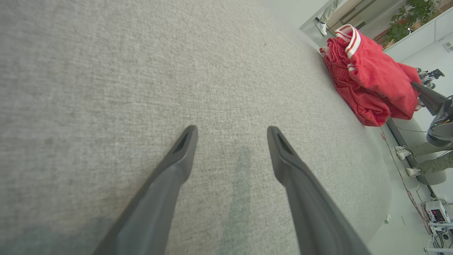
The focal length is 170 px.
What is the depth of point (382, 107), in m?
0.311
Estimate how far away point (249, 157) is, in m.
0.116
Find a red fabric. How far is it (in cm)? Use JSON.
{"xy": [373, 79], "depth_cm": 28.8}
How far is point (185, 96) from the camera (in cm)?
10.1
